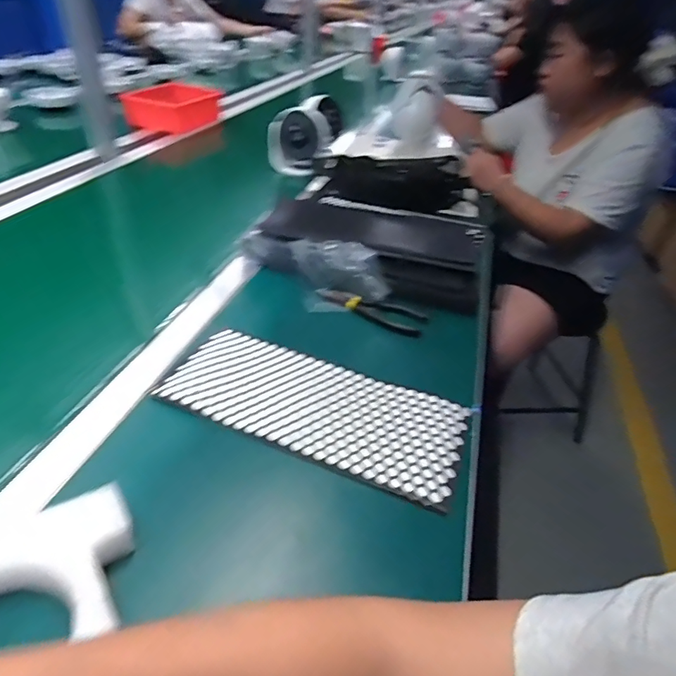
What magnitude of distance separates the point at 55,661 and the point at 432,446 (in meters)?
0.337

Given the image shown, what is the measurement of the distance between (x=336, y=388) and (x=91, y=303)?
0.601 meters

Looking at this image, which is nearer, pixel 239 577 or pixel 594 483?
pixel 239 577

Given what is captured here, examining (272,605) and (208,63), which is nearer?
(272,605)

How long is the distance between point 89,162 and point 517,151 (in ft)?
3.521

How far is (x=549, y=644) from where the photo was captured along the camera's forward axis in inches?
9.27

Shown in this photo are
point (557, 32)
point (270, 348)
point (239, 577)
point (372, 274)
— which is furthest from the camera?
point (557, 32)

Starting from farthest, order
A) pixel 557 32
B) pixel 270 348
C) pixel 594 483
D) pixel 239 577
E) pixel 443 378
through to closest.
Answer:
pixel 594 483, pixel 557 32, pixel 443 378, pixel 270 348, pixel 239 577

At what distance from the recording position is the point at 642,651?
213 mm

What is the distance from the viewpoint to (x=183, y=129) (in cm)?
126.8

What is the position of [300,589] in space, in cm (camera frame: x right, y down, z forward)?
(-2.9, 19.7, 36.8)

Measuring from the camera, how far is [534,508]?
1599mm

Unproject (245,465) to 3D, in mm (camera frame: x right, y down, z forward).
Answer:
(-85, 117, 433)

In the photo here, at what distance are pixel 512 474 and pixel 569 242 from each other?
2.832 ft

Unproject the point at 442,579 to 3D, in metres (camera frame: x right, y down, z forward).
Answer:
(0.085, 0.196, 0.383)

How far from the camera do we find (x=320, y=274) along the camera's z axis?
0.664 m

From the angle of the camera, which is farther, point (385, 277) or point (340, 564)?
point (385, 277)

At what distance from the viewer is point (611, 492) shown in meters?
1.567

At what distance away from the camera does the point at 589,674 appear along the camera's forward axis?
0.221 metres

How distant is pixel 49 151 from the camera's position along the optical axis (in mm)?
1190

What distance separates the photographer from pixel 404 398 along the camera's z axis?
52.3 cm

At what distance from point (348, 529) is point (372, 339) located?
40.3 cm

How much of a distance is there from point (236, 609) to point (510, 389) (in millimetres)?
1385
